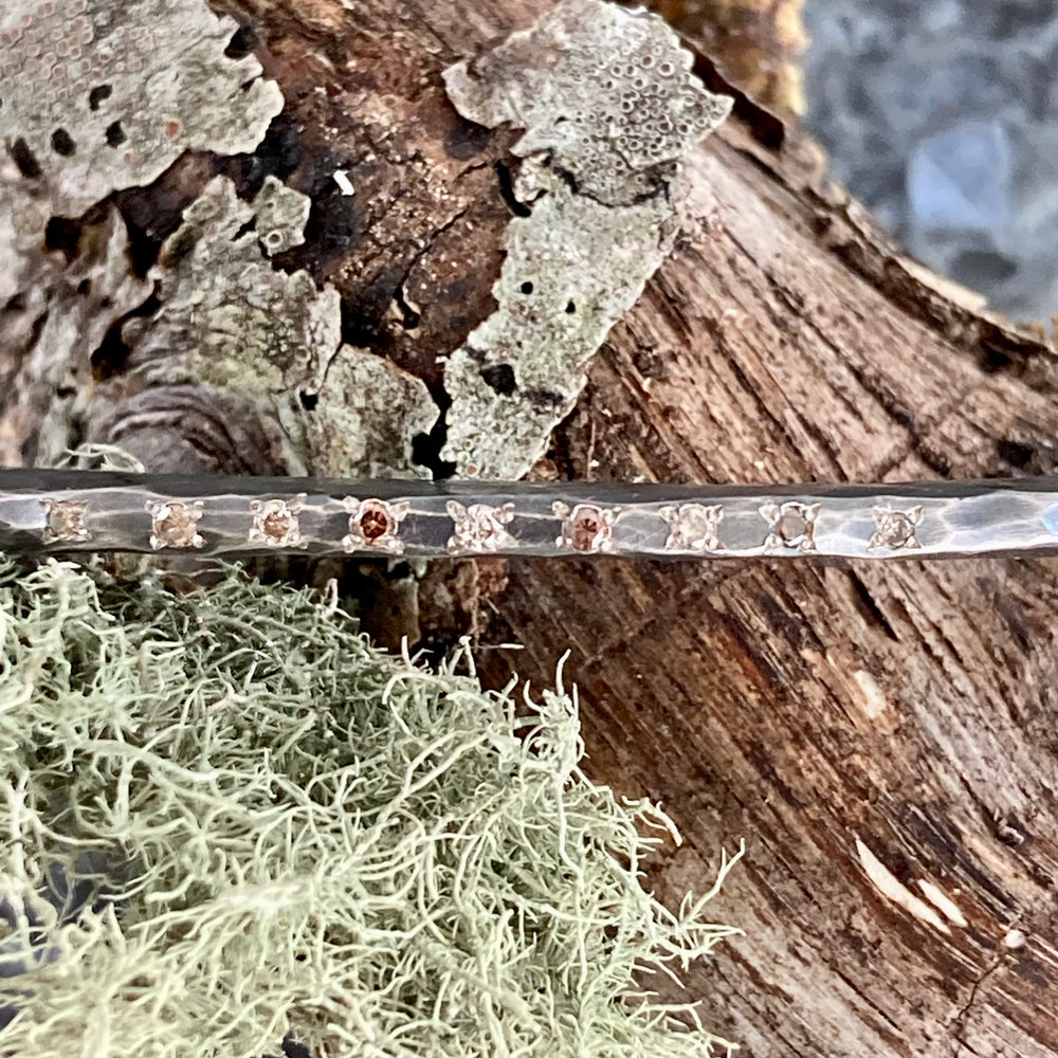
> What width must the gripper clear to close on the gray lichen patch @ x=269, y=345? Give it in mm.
About 12mm.
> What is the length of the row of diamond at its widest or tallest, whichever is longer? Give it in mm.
About 37mm.
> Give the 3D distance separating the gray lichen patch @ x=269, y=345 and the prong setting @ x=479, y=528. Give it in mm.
About 14mm.
